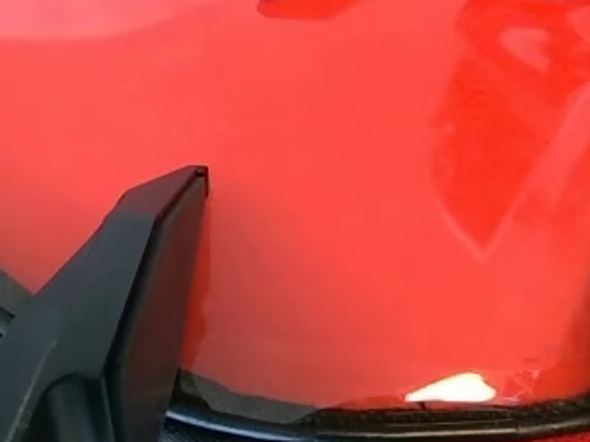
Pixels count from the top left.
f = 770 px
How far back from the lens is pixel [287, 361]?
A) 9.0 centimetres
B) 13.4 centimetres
B
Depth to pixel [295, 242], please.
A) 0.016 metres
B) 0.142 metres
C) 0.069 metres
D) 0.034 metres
B
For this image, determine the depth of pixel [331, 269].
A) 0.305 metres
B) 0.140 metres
B
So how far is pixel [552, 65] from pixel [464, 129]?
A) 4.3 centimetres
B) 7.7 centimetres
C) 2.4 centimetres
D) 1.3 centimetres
C
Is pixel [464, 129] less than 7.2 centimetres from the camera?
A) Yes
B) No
B
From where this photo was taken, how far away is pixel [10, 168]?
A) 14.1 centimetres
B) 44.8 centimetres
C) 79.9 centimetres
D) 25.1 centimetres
A
